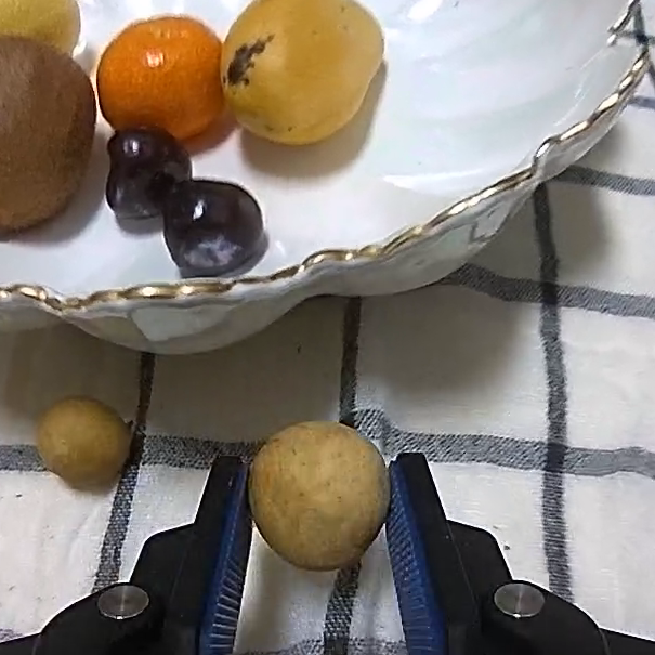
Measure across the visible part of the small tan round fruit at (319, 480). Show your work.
Actual span: about 2.7 cm
Opposite edges: (319, 421), (319, 571)
Span in pixels = 571 - 421 = 150 px
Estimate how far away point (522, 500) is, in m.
0.156
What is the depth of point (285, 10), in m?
0.193
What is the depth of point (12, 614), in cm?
14.1
